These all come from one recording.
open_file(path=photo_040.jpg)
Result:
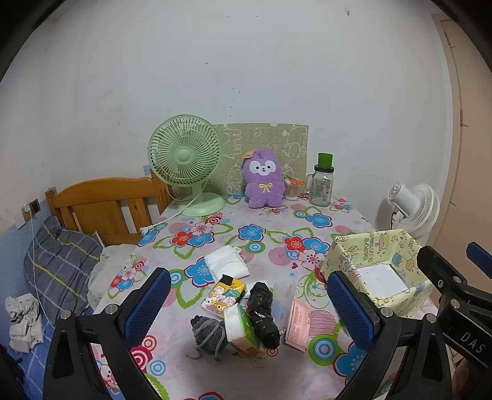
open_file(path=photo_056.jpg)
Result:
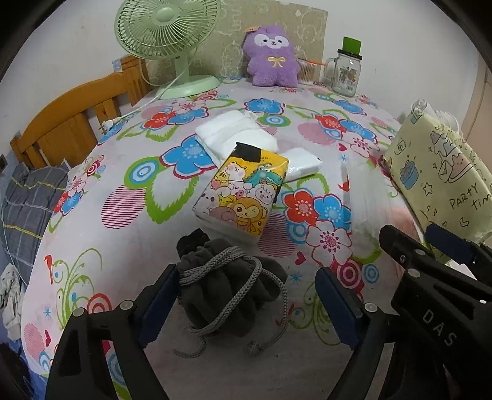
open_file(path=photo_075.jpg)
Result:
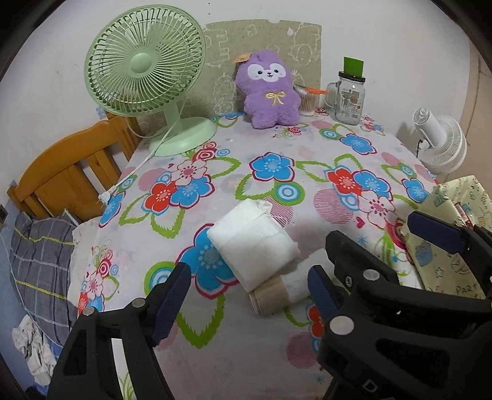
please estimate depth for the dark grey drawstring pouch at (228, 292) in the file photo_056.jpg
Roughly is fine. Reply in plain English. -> The distance from the camera to the dark grey drawstring pouch at (228, 292) in the file photo_056.jpg is 88 mm.
